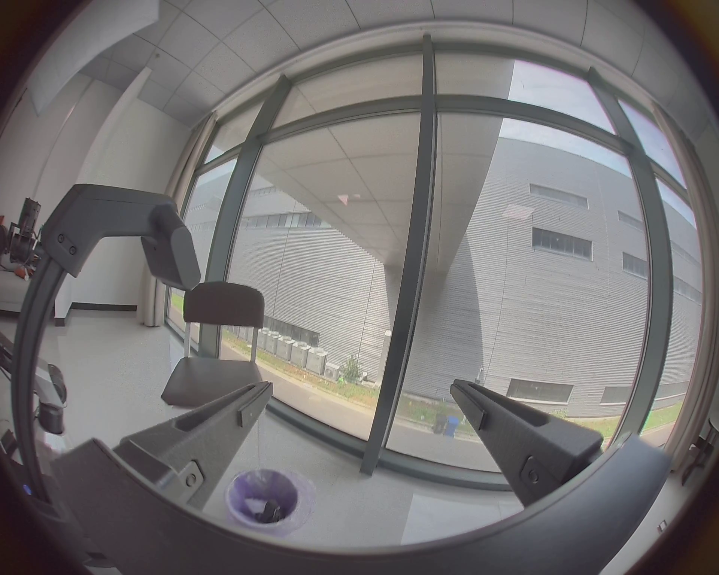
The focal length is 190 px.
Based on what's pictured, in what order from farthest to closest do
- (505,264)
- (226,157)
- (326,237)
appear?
(226,157) → (326,237) → (505,264)

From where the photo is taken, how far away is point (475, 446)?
0.630 metres

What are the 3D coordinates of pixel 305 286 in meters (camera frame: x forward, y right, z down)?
(1.045, -0.290, -0.015)

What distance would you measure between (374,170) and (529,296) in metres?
0.937

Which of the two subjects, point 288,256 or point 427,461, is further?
point 288,256

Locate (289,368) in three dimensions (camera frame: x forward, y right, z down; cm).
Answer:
(105.3, -40.1, 46.0)

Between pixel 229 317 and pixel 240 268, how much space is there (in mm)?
644

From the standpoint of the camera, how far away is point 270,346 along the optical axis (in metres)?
1.122

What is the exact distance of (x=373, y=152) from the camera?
3.080 feet

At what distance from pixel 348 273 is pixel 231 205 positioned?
1123 millimetres

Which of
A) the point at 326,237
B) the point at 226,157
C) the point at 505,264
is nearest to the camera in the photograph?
the point at 505,264

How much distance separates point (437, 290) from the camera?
765mm

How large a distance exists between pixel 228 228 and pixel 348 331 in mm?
1199

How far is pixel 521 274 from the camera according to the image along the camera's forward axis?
628mm

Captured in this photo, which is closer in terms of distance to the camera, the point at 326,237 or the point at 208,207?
the point at 326,237

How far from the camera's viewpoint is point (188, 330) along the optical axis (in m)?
0.698

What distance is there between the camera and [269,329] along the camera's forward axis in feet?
3.716

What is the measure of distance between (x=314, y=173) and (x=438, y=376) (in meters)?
1.300

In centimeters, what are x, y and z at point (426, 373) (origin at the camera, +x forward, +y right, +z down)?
(75.4, 29.1, 35.6)

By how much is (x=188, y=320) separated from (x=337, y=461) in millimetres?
946

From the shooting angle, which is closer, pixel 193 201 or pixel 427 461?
pixel 427 461

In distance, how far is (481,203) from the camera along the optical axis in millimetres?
703

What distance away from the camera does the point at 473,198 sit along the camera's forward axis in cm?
71.4
